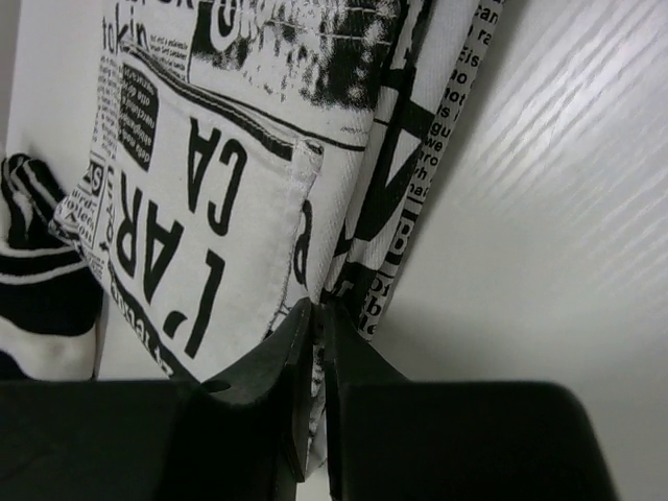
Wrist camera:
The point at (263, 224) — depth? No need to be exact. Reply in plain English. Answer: 14 cm.
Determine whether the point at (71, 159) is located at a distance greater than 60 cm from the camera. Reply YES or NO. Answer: NO
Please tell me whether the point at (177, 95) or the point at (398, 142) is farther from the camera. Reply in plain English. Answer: It's the point at (177, 95).
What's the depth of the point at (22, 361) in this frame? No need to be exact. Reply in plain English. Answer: About 35 cm.
